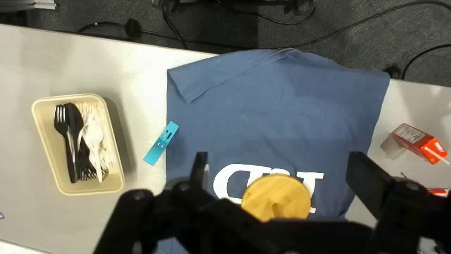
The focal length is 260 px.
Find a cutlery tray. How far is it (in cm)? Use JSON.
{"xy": [116, 169], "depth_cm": 59.2}
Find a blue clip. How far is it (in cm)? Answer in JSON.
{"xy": [161, 143], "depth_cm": 50.2}
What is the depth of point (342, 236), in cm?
8.8
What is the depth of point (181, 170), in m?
0.600
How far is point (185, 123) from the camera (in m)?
0.559
